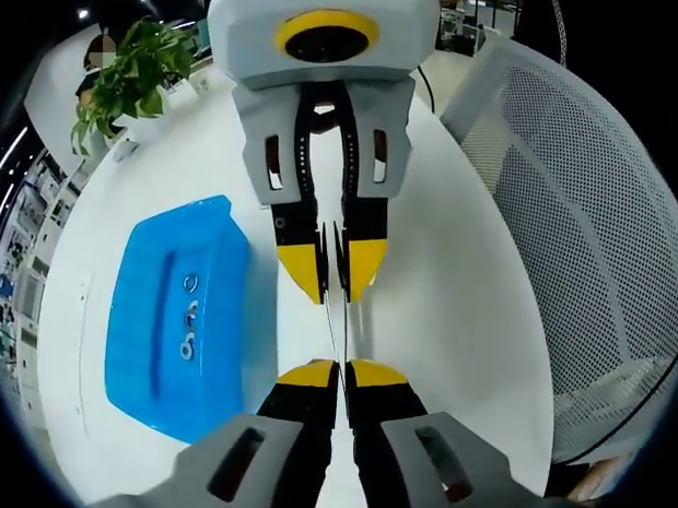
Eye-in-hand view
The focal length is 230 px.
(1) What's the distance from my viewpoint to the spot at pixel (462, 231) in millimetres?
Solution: Close to 175 mm.
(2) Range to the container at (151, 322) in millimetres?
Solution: That's 156 mm.
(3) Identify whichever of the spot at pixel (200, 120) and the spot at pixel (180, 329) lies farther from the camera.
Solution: Probably the spot at pixel (200, 120).
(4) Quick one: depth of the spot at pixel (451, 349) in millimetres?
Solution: Estimated at 133 mm.
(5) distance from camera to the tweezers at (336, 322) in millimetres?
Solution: About 152 mm from the camera.
